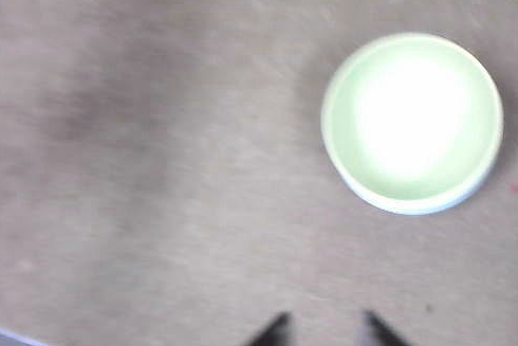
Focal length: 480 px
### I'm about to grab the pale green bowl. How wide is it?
Roughly 0.137 metres.

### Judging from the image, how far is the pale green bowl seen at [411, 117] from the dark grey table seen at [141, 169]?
Roughly 0.285 metres.

